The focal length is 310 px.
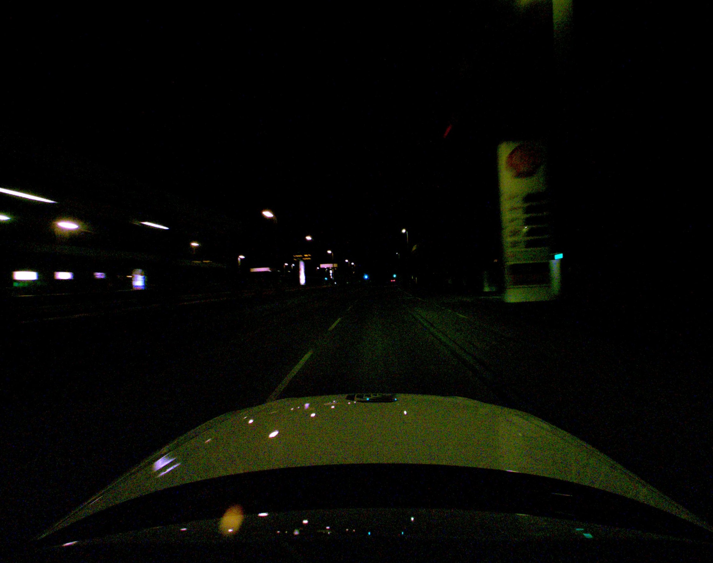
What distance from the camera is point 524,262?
432 inches

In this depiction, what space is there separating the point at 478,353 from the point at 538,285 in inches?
279

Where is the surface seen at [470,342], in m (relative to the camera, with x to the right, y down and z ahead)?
(2.37, 1.26, 6.36)

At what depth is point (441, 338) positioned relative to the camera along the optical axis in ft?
23.5

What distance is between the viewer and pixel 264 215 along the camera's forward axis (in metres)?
16.1

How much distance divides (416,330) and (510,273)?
15.3ft

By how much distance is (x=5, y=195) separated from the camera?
4416mm

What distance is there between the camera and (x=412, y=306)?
15.4 meters

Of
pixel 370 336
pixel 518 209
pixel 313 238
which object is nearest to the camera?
pixel 370 336

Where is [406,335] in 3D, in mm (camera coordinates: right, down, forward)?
(1353, 1423, 8245)

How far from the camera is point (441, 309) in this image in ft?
42.4

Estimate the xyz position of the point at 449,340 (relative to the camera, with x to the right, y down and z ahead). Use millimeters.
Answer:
(2055, 1281, 6788)

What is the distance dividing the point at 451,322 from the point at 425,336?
150 cm

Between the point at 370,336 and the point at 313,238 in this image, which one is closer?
the point at 370,336

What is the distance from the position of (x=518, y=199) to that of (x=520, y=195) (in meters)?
0.15

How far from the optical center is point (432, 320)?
9.77 meters

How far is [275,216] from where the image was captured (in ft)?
53.5

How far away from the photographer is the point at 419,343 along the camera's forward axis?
7198 millimetres

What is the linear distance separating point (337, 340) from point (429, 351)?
8.39ft

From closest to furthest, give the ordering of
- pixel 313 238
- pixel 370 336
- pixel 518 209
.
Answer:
pixel 370 336, pixel 518 209, pixel 313 238

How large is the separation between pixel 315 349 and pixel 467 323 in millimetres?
4465

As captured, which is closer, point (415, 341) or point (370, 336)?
point (415, 341)

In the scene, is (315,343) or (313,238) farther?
(313,238)
